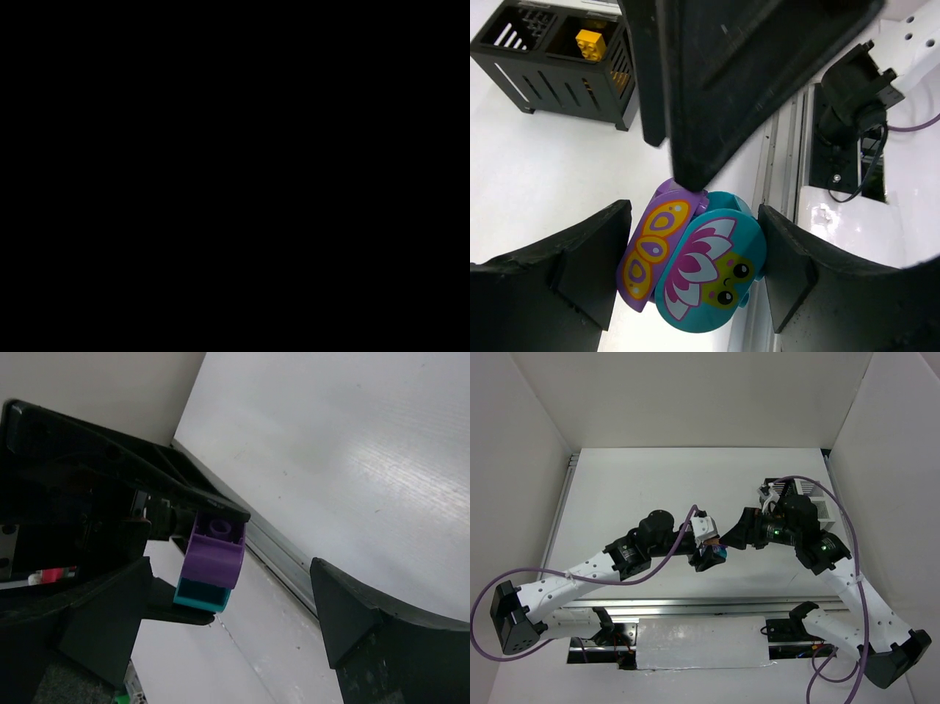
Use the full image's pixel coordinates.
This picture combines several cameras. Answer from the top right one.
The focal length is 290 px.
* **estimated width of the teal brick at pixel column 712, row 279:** 38 mm.
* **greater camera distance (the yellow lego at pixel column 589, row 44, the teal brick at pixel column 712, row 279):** The yellow lego.
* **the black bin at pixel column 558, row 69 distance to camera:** 360 mm.
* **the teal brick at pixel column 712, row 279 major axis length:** 62 mm.
